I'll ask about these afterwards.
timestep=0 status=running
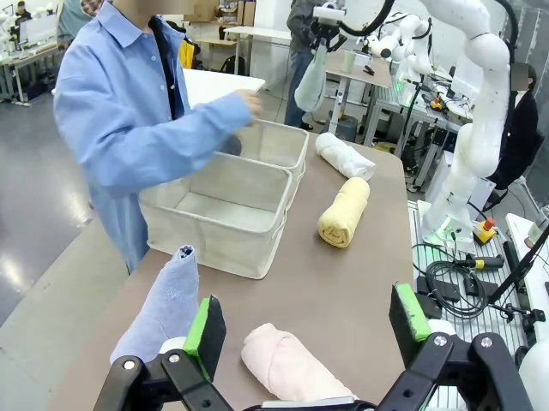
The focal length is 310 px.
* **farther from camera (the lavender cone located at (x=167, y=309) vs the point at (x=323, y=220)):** point at (x=323, y=220)
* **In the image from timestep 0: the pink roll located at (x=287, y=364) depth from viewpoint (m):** 0.427
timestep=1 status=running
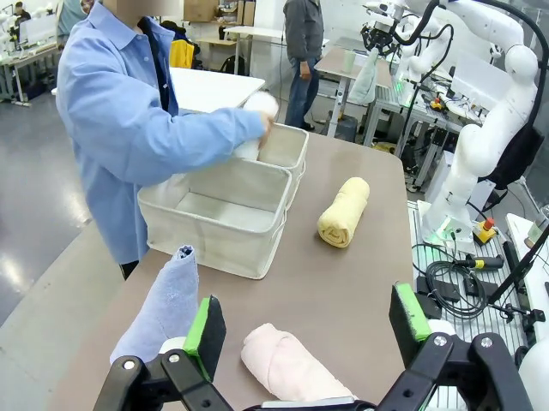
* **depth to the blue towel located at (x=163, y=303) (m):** 0.411
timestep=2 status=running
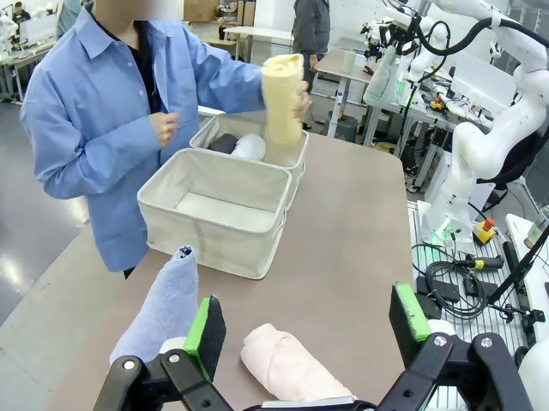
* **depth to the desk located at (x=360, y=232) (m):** 0.779
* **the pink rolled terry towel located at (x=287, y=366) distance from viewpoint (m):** 0.424
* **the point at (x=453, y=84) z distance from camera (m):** 2.111
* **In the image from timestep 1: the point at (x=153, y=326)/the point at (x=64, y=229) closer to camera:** point at (x=153, y=326)
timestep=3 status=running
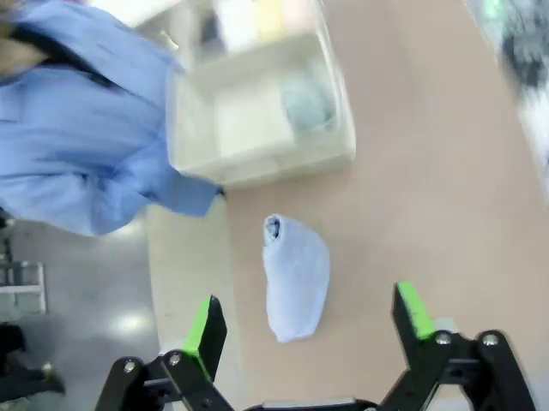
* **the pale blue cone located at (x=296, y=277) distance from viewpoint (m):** 0.402
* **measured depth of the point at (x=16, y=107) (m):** 0.367
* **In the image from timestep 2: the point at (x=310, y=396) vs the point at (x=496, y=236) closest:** point at (x=310, y=396)
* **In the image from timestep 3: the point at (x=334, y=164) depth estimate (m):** 0.532
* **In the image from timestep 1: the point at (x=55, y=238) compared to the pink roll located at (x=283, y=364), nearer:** pink roll located at (x=283, y=364)
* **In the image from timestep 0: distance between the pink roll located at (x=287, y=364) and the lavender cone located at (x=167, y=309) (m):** 0.195
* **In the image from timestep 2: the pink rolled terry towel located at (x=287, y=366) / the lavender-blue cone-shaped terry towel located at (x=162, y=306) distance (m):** 0.204
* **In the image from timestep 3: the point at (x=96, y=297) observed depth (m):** 1.981
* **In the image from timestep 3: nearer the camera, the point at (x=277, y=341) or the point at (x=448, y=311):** point at (x=448, y=311)
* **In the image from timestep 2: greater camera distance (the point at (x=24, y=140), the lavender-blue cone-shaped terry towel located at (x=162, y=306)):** point at (x=24, y=140)
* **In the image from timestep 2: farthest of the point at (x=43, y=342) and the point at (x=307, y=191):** point at (x=43, y=342)
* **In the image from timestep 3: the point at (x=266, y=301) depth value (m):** 0.546
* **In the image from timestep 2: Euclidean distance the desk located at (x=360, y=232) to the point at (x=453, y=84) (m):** 2.125
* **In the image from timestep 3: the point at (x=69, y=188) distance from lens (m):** 0.470
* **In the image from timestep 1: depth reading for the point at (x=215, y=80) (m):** 1.572
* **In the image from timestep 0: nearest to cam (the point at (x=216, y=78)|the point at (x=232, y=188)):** point at (x=232, y=188)
